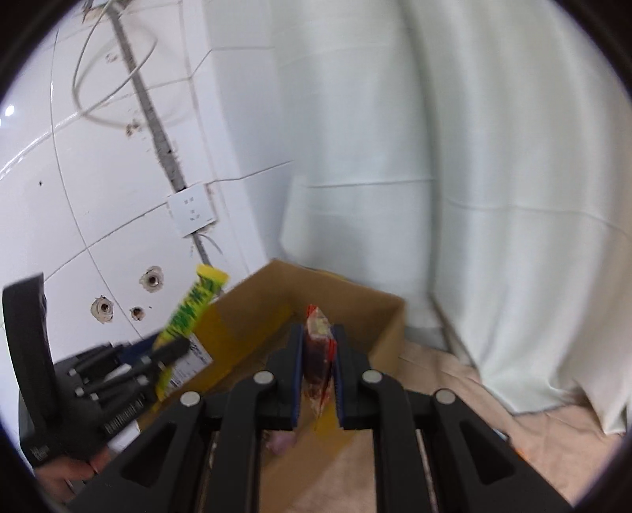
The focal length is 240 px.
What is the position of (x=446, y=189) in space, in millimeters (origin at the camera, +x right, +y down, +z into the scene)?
(133, -80, 213)

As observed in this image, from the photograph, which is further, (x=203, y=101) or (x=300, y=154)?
(x=203, y=101)

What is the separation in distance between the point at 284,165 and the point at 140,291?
402 millimetres

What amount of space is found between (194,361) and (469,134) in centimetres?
48.5

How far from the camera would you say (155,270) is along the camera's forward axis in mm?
432

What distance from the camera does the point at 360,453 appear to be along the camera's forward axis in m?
0.267

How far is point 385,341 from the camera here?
283mm

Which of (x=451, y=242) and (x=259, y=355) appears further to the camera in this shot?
(x=259, y=355)

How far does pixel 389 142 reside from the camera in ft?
0.738

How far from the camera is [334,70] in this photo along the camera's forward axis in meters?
0.192

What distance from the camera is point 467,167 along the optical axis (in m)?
0.189

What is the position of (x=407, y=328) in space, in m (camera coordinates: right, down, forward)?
(0.175, 0.117, 0.436)

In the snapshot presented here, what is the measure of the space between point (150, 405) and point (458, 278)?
1.110ft

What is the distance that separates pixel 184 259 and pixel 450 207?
0.499 meters

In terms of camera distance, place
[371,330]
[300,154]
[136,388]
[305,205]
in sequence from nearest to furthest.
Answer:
[136,388]
[300,154]
[305,205]
[371,330]

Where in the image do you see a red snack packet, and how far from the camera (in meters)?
(316, 347), 0.102 meters

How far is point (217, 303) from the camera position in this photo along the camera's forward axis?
37.8cm

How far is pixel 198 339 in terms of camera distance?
355 millimetres
